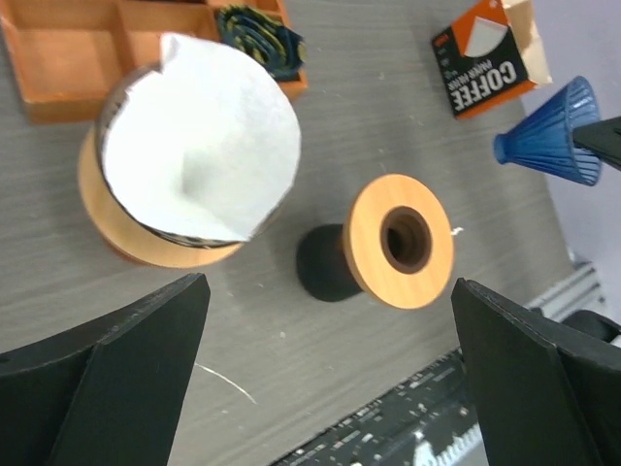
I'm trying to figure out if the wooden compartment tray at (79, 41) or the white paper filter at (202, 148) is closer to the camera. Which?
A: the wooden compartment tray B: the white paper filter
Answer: B
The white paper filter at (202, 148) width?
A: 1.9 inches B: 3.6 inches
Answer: B
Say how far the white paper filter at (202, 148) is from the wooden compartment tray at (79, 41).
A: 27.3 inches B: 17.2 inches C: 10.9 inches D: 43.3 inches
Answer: C
